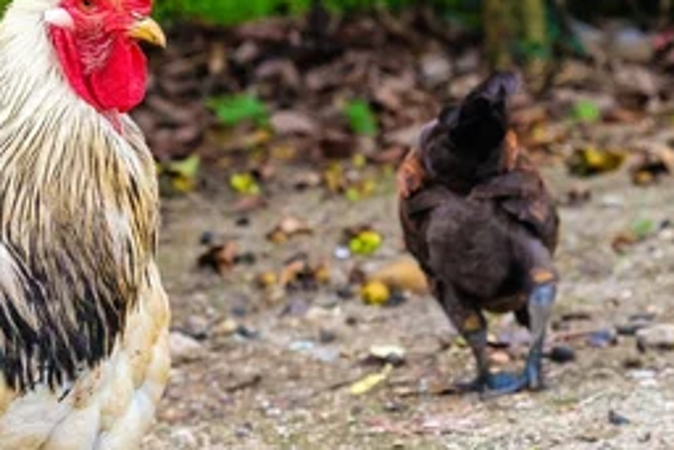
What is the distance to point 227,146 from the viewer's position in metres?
9.42

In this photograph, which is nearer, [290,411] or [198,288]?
[290,411]

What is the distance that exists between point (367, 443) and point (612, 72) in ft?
14.5

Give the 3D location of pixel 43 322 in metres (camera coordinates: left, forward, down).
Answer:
(0.58, 4.03, 0.19)

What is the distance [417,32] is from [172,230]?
2786 mm

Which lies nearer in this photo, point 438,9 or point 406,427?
point 406,427

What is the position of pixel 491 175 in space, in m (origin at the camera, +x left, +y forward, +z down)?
(-0.48, 6.35, -0.16)

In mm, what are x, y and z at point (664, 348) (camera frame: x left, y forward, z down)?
(-1053, 6594, 399)

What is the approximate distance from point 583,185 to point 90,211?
15.2ft

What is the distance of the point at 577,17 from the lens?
36.1 feet

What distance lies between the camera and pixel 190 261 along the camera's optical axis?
7.93 meters

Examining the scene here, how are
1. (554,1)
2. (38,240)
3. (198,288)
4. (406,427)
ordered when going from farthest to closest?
1. (554,1)
2. (198,288)
3. (406,427)
4. (38,240)

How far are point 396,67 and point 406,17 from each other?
2.36ft

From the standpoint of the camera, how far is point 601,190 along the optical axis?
845 cm

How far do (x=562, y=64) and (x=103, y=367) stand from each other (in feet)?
20.5

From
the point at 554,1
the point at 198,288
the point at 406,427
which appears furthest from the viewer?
the point at 554,1

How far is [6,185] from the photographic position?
13.5 ft

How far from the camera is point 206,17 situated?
1145cm

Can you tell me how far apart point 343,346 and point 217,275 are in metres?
0.99

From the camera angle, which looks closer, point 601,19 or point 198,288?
point 198,288

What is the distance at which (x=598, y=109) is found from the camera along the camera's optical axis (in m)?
9.51

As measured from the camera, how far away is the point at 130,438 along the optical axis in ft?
13.9

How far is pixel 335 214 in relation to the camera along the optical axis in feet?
27.6
